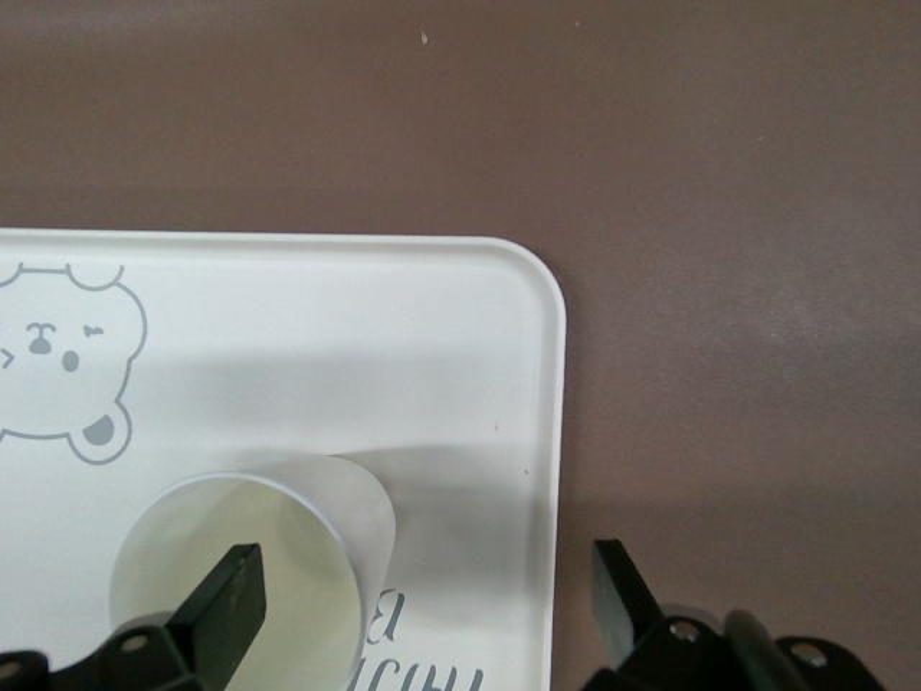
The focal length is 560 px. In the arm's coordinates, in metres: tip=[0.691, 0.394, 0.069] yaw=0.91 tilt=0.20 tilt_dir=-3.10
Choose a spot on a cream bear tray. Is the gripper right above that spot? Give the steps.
Cream bear tray: at (361, 331)
Going straight down, the gripper lands at: (457, 496)
Offset right in the image ≈ -0.040 m
Offset up in the image ≈ 0.070 m
Image right, in the arm's axes = (cos(yaw), sin(yaw)) = (cos(0.91), sin(0.91)) = (0.614, 0.790)
Image up, in the arm's axes = (-sin(yaw), cos(yaw)) = (-0.790, 0.614)
Move = offset right × image right + offset up × image up = -0.040 × (0.614, 0.790) + 0.070 × (-0.790, 0.614) = (-0.080, 0.011) m
Goal = tip + move = (0.691, 0.394) + (-0.080, 0.011) = (0.611, 0.405) m
Distance to move = √((-0.080)² + 0.011²) = 0.081 m
Lined up (within 0.02 m)? 0.081 ≥ 0.02, so no
